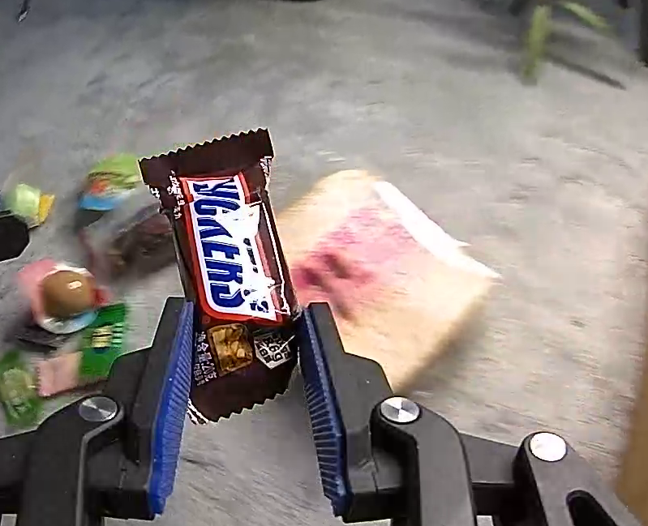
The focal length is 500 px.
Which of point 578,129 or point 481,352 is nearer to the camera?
point 481,352

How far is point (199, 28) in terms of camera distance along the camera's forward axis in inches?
15.50

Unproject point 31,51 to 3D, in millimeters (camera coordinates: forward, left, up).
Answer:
(411, 295, 211)

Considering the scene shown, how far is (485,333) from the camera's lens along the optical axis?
0.787 ft

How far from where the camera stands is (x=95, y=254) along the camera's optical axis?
0.275 metres

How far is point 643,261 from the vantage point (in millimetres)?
250

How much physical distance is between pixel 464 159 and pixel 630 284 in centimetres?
12.8

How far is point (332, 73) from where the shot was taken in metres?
0.347

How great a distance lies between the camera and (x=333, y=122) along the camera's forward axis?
1.049 ft

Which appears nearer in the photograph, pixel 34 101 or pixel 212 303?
pixel 212 303

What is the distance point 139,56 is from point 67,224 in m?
0.178

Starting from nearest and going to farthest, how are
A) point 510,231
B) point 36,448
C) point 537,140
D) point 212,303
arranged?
point 36,448 < point 212,303 < point 510,231 < point 537,140

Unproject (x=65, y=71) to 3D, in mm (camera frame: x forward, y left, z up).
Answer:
(381, 230, 169)

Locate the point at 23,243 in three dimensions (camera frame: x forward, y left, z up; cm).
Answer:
(16.1, 11.0, 0.4)

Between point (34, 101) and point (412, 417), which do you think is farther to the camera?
point (34, 101)

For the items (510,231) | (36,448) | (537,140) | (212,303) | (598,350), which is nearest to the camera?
(36,448)

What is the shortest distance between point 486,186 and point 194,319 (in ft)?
0.717

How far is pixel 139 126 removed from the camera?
1.096 feet

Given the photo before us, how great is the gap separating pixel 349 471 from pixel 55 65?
45.7 cm

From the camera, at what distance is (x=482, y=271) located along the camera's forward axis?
217 millimetres

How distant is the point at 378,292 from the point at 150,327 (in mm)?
121

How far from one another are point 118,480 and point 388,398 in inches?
1.87

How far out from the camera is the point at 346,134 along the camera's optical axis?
314 mm
